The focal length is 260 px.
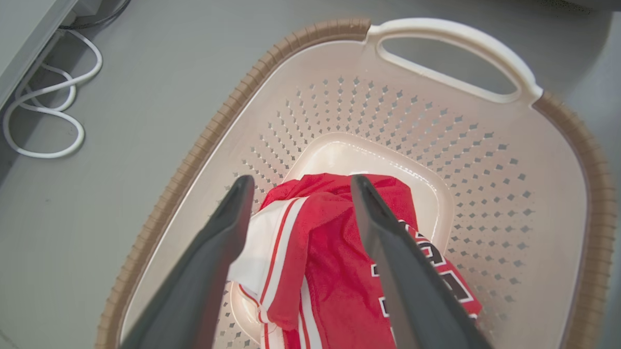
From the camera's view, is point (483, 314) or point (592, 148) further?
point (483, 314)

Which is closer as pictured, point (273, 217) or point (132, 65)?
point (273, 217)

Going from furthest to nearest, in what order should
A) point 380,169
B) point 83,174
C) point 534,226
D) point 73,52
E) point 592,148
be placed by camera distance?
point 73,52 > point 83,174 > point 380,169 > point 534,226 > point 592,148

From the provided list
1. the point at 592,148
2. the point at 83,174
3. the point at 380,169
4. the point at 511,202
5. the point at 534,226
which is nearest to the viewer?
the point at 592,148

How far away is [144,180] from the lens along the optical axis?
13.05 inches

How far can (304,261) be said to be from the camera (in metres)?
0.206

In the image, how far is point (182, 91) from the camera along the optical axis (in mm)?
358

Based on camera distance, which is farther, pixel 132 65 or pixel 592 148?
pixel 132 65

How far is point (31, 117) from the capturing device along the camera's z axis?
14.68 inches

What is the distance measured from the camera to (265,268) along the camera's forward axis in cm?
21.7

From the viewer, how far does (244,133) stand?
0.190m

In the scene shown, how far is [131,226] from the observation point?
31.8cm

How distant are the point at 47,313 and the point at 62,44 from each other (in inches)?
16.26

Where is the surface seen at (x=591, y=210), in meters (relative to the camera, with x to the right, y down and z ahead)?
(0.154, 0.020, 0.133)

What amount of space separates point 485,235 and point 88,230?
17.76 inches

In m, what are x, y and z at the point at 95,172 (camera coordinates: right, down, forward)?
(-0.298, -0.003, 0.342)

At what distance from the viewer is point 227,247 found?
0.078 metres

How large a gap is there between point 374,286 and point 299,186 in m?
0.119

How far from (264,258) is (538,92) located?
0.736ft

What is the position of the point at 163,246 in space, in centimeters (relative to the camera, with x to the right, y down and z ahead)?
(-9.6, 4.7, 16.6)

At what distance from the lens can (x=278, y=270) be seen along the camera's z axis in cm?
21.0

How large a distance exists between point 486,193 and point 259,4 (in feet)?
1.314

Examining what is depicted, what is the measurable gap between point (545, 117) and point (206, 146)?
0.703 ft
